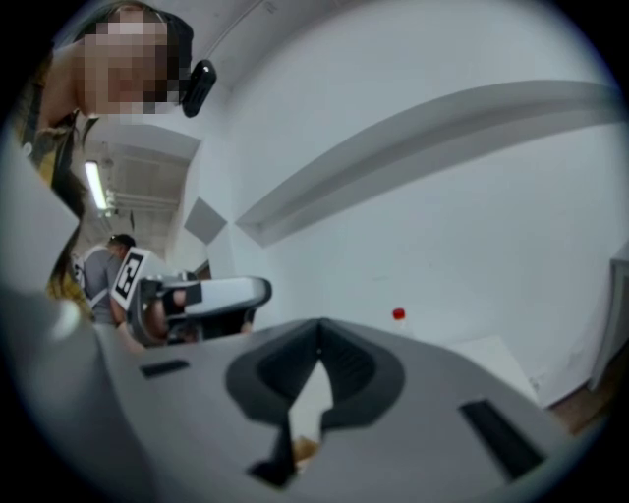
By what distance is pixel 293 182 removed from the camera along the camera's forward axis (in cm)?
53.2

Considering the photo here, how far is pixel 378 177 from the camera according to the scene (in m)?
0.49

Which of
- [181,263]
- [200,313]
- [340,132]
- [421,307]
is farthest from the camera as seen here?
[181,263]

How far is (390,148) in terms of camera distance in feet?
1.48

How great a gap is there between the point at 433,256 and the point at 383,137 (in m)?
0.42

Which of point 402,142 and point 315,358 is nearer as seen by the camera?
point 315,358

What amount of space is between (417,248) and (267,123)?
2.757 feet

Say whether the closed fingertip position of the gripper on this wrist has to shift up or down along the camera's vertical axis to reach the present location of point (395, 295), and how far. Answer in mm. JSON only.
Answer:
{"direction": "down", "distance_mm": 112}

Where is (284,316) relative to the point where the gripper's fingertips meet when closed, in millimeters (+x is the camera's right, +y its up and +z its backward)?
(-167, -322, -644)

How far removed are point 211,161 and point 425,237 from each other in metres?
1.12

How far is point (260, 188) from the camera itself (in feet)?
1.89

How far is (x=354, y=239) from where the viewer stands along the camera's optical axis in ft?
1.80

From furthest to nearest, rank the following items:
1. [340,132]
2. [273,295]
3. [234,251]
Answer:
[273,295] > [234,251] > [340,132]

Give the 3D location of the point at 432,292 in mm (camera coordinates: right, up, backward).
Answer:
(377, -145, -400)

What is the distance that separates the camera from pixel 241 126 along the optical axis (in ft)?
2.43

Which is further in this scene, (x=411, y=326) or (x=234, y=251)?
(x=234, y=251)

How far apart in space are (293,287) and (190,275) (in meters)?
0.58

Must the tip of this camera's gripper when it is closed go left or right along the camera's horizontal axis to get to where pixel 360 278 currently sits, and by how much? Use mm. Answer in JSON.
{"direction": "right", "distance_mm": 169}

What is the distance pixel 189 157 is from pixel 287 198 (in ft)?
3.08

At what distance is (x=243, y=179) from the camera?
2.171ft

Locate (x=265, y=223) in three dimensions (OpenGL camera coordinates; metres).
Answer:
(-0.292, 0.139, -0.820)

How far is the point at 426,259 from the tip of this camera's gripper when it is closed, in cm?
47.4

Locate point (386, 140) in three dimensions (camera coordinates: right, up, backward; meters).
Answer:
(0.235, 0.359, -0.409)

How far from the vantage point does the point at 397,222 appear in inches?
18.27

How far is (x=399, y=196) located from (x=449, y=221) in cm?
18.4

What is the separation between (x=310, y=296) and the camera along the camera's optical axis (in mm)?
657

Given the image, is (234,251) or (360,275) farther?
(234,251)
